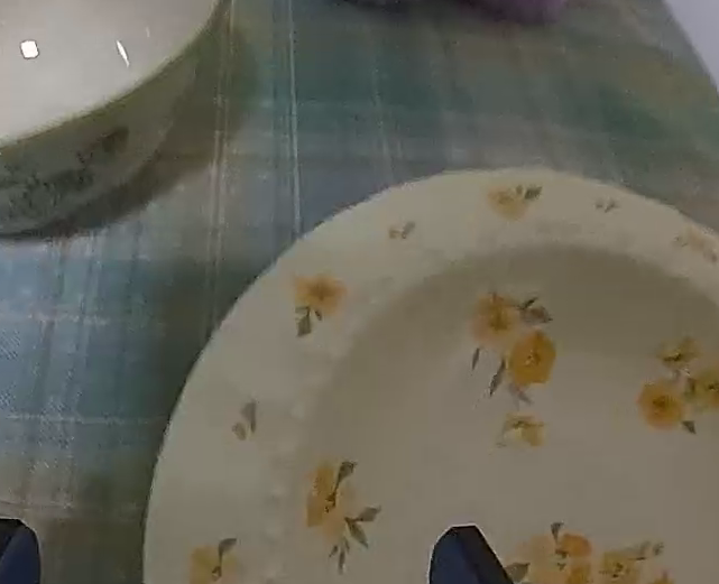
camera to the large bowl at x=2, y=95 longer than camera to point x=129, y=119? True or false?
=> true
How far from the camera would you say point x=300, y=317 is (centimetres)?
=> ~15.0 cm
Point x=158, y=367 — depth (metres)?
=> ~0.174 m
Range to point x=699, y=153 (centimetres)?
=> ~26.3 cm
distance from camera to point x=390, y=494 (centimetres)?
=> ~15.5 cm
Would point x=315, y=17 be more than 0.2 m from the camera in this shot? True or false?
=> true
